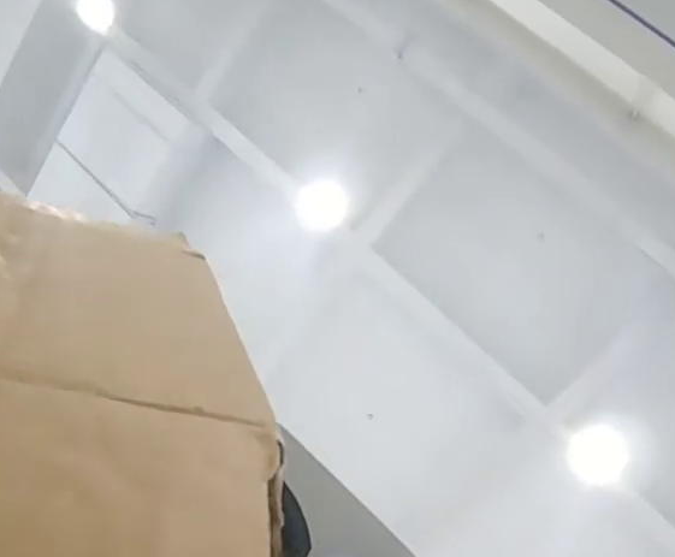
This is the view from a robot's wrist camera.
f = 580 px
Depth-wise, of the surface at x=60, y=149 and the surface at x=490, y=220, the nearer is the surface at x=490, y=220.
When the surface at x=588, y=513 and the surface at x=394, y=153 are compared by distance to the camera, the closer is the surface at x=588, y=513.
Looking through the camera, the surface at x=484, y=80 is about 5.38 m away.
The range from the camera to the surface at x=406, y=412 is 5.71 m.
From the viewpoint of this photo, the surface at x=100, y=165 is 6.37 m away.
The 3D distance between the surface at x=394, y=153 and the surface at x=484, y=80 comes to 0.92 m.
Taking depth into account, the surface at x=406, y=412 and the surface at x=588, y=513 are 1.88 m apart.
